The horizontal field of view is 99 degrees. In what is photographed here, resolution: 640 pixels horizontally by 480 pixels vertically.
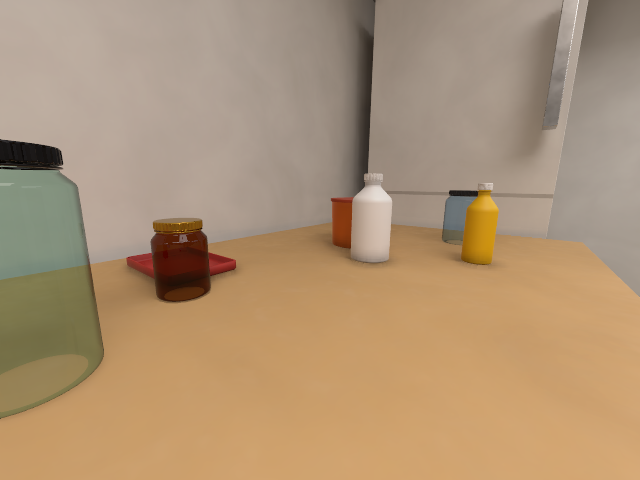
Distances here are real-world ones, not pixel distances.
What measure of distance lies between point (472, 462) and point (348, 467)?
87 millimetres

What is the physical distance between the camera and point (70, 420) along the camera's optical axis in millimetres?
220

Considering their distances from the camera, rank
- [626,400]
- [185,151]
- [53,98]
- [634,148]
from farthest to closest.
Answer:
[634,148] → [185,151] → [53,98] → [626,400]

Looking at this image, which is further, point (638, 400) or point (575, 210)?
point (575, 210)

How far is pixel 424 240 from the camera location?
98.1 centimetres

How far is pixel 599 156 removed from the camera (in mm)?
1545

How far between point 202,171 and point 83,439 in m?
0.813

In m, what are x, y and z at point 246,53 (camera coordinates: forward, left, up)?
(0.969, 0.263, 0.667)

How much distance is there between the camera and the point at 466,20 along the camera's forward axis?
3.705 ft

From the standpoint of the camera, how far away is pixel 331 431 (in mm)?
213

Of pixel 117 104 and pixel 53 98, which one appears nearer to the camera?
pixel 53 98

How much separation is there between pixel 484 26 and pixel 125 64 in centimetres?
129.9

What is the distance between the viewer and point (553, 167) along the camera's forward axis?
3.398ft

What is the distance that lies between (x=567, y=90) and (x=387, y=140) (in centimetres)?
69.1

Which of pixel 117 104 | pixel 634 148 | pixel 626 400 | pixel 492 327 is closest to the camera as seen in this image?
pixel 626 400

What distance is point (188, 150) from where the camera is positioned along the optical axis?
2.784 ft

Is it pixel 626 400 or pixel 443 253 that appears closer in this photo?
pixel 626 400

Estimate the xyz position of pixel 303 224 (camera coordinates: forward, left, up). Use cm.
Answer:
(134.3, 8.2, 7.7)

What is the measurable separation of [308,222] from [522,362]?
44.57 inches

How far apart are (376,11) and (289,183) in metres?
0.975

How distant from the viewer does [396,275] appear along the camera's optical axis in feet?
1.934

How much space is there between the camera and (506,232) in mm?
1156

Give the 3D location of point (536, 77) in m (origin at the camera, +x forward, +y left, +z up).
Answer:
(1.027, -0.820, 0.615)
